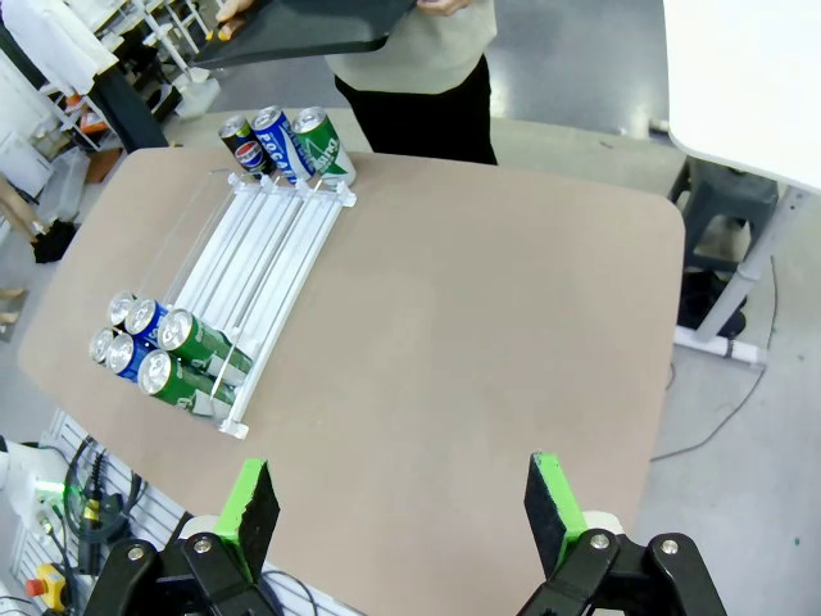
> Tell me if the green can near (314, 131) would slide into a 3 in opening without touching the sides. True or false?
true
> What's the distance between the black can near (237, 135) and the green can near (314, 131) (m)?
~0.160 m
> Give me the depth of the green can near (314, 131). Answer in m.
The depth is 0.585 m.
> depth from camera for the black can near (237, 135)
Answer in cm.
It's roughly 65.4 cm from the lens.
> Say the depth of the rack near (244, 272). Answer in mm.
Somewhere near 661 mm.
